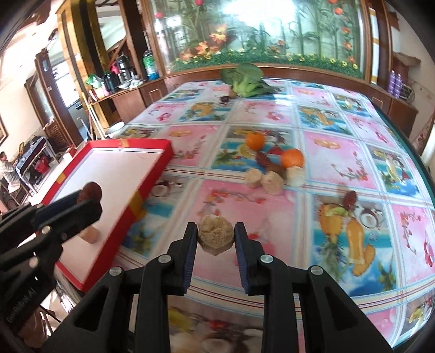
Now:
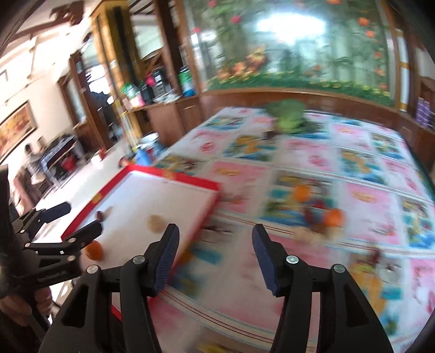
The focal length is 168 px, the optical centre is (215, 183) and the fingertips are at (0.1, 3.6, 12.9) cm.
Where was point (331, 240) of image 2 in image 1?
[291, 183]
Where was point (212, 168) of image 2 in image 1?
[167, 132]
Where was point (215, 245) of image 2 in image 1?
[167, 199]
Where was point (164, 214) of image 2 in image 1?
[116, 179]
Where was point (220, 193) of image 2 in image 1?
[171, 152]
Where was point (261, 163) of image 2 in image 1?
[215, 122]
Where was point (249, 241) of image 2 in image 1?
[201, 190]
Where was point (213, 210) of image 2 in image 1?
[165, 167]
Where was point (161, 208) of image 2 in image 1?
[114, 175]
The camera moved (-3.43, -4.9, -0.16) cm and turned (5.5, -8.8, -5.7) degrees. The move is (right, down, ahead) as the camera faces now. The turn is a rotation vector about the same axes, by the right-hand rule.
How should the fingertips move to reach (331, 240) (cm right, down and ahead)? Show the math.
In image 1: (291, 183)
Lens distortion: too large to triangulate
Depth by eye ≈ 17.8 cm
Right of the camera ≈ 15.7 cm
Down from the camera ≈ 7.8 cm
From the fingertips = (right, down, depth) - fingertips = (15.7, 7.8, 17.8) - (0.1, 3.6, 12.9) = (15.6, 4.2, 4.9) cm
Between the fingers? no
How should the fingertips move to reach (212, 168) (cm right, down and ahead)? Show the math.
In image 1: (167, 132)
Lens distortion: too large to triangulate
Depth by eye ≈ 35.9 cm
Right of the camera = (x - centre x) × depth / focal length = (212 - 215) × 35.9 / 168 = -0.6 cm
Down from the camera = (y - centre y) × depth / focal length = (168 - 183) × 35.9 / 168 = -3.2 cm
From the fingertips = (right, down, depth) - fingertips = (-0.6, -3.2, 35.9) - (0.1, 3.6, 12.9) = (-0.7, -6.8, 23.0) cm
Between the fingers? no
